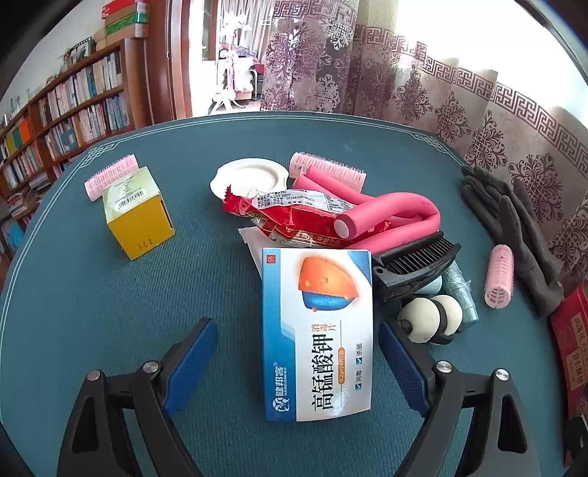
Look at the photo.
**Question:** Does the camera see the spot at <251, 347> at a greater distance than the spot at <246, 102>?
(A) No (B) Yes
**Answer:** A

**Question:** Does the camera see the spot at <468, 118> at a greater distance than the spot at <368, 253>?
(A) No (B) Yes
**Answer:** B

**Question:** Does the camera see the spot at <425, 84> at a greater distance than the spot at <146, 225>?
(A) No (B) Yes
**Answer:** B

